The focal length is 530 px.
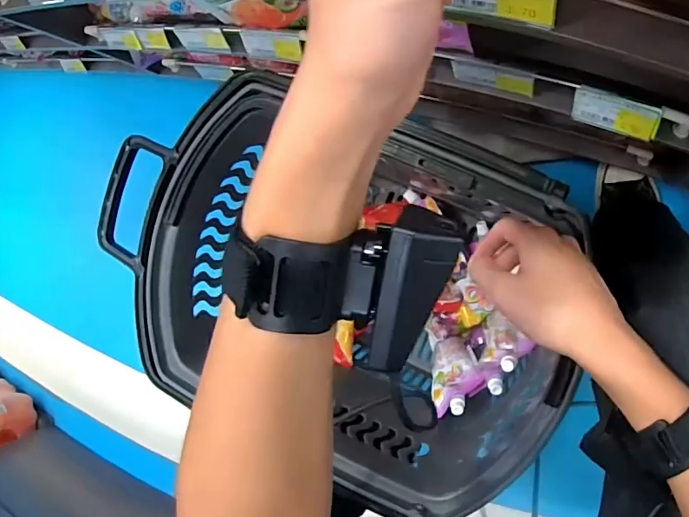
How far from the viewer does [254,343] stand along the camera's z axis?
21.1cm

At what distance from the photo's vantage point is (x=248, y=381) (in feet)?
0.688

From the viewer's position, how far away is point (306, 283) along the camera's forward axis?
0.655 ft

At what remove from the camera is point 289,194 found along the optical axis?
0.619 ft

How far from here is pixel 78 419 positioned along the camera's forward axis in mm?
1098

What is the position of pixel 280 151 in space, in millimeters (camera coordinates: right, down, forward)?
(-24, -38, 188)

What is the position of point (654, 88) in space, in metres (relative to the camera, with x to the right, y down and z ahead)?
(0.264, -0.161, 0.401)

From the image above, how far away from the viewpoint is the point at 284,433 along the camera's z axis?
0.697ft

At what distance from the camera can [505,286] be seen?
0.322 metres

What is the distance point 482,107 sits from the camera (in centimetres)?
70.5

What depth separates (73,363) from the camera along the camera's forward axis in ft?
3.522

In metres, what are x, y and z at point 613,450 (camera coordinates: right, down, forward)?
(0.170, 0.126, 0.298)
